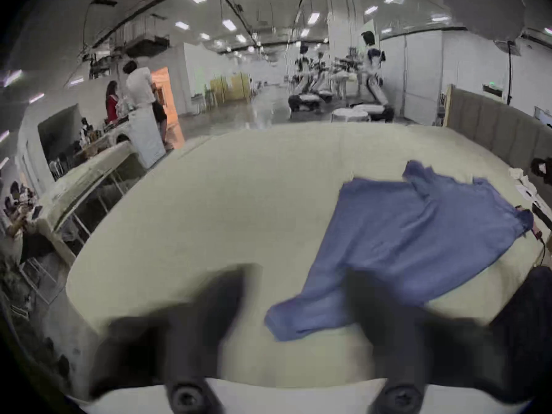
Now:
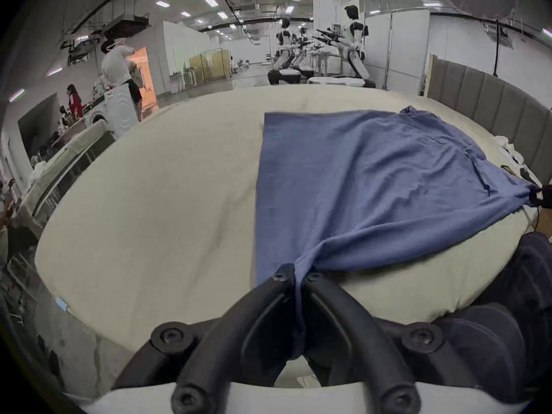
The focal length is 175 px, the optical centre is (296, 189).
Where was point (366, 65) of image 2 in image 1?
[384, 89]
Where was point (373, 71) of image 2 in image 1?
[391, 95]
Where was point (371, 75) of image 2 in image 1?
[389, 99]
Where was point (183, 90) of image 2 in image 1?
[204, 111]
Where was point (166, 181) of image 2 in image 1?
[231, 249]
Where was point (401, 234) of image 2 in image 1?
[427, 301]
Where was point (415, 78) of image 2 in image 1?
[432, 102]
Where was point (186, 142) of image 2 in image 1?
[236, 200]
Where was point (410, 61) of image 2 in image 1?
[426, 83]
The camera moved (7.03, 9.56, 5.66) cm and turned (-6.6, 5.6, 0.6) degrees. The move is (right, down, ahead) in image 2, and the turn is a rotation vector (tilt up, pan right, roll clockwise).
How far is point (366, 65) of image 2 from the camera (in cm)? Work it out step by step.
Same point in image 1: (384, 89)
Lens distortion: too large to triangulate
Depth ~ 319.5 cm
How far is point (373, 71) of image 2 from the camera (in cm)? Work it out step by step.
Same point in image 1: (391, 95)
Lens distortion: too large to triangulate
Depth ~ 301.7 cm
